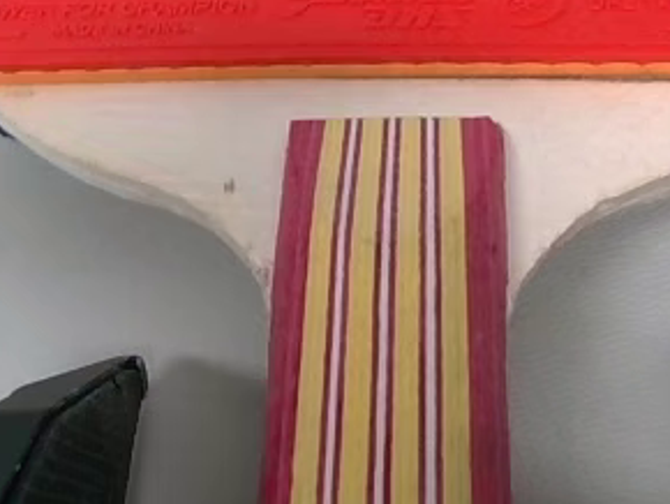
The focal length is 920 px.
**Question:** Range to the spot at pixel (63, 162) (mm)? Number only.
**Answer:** 113

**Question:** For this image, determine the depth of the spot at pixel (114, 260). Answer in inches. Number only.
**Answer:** 4.8

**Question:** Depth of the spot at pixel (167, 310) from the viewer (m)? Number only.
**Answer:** 0.119

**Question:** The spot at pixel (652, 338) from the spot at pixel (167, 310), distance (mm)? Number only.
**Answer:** 61

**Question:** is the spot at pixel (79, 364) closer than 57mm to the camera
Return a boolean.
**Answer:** False

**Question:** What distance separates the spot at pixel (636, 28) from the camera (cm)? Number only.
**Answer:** 10.9

